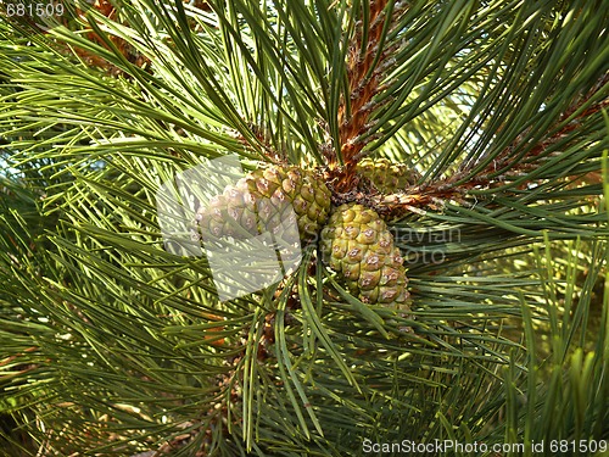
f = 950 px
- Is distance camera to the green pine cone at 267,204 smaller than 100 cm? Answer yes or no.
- yes
